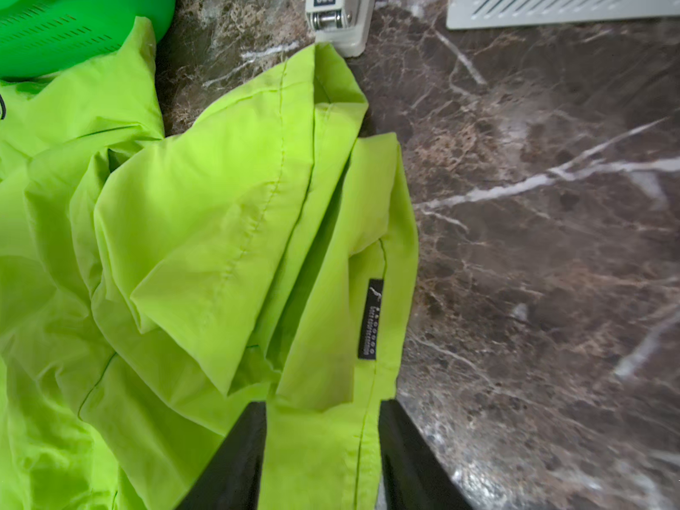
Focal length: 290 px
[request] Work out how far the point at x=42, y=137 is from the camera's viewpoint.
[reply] The camera is 24.3 centimeters from the point at x=42, y=137.
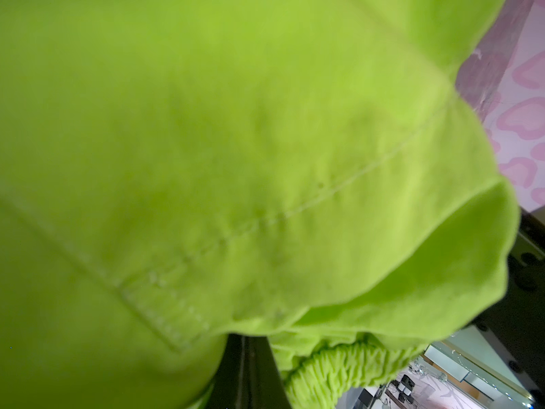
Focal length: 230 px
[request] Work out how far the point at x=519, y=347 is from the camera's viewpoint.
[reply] The camera is 12.1 centimeters from the point at x=519, y=347.
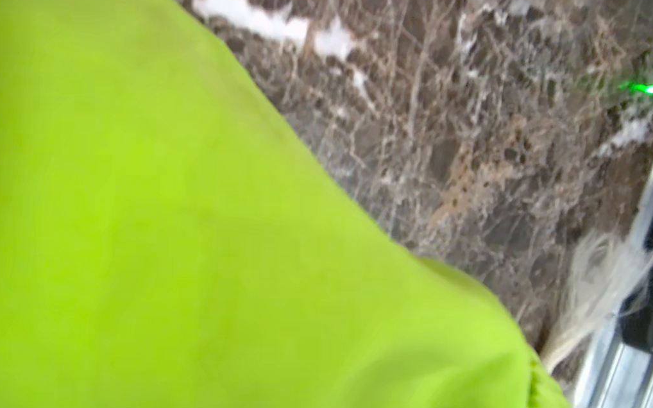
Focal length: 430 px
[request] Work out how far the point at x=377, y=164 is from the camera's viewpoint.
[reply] The camera is 11.5 centimeters from the point at x=377, y=164.
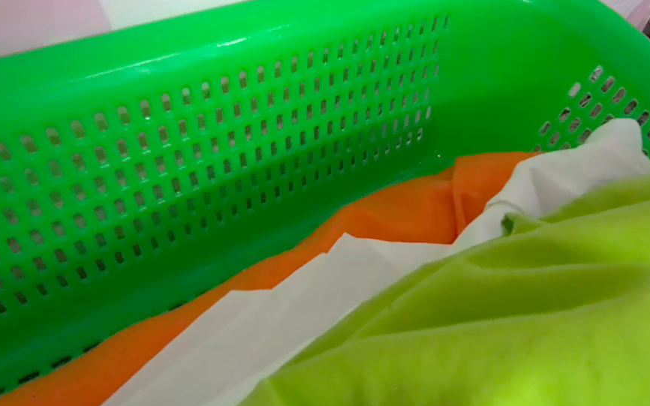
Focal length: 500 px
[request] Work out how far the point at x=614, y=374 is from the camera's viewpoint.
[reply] The camera is 7.3 centimeters from the point at x=614, y=374.
